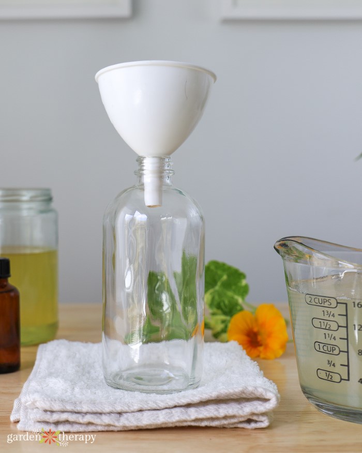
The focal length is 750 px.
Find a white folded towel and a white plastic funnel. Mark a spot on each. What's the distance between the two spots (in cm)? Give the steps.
White folded towel: pixel (109, 408), depth ≈ 51.5 cm
White plastic funnel: pixel (154, 104), depth ≈ 54.4 cm
Difference in the image plane ≈ 21.6 cm
Depth difference = 54.4 − 51.5 = 2.9 cm
Straight-line distance = √(difference in the image plane² + depth difference²) = √(21.6² + 2.9²) = 21.8 cm
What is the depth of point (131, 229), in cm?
59.5
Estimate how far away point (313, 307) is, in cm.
52.6
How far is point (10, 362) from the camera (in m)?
0.636
